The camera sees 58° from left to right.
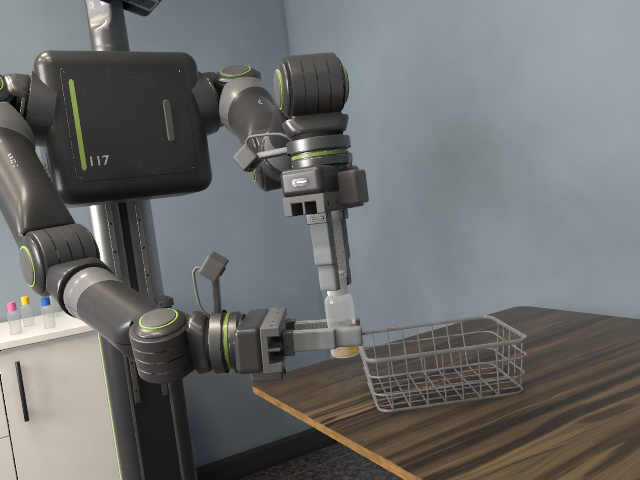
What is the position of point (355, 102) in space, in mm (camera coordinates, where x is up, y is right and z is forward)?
(513, 132, 2166)

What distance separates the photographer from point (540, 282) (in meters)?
1.542

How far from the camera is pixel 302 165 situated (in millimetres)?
607

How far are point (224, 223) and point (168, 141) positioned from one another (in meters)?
1.319

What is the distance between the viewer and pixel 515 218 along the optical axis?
1584 mm

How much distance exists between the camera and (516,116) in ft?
5.025

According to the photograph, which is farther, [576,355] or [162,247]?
[162,247]

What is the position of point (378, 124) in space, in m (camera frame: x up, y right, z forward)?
(0.410, 0.208, 2.062)

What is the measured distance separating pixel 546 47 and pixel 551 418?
3.200ft

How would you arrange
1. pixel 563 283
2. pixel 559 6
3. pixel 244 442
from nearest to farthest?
pixel 559 6, pixel 563 283, pixel 244 442

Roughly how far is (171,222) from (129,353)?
5.494 feet

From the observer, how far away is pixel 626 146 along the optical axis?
1.283 m

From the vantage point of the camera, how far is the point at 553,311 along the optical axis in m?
1.424

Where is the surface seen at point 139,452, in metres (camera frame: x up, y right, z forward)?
(-0.457, -0.388, 1.249)

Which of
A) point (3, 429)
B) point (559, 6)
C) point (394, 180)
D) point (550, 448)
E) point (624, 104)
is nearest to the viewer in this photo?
point (550, 448)

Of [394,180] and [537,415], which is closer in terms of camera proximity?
[537,415]

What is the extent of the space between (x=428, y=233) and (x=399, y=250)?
0.178 m

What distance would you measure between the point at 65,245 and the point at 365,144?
1.488 metres

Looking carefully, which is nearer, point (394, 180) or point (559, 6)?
point (559, 6)

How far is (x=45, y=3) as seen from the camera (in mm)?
2068

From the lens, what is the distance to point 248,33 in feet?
8.026

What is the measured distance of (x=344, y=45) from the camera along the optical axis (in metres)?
2.174

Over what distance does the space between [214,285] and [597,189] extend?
1.069 metres
